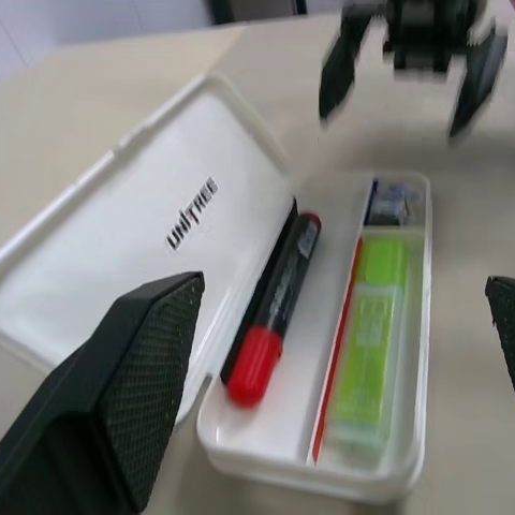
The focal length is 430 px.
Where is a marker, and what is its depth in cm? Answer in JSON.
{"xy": [262, 343], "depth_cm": 19.9}
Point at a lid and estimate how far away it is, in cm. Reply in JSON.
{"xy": [191, 195], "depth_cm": 22.4}
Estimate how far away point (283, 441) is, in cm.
17.7
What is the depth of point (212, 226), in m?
0.23
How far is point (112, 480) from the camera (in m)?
0.06
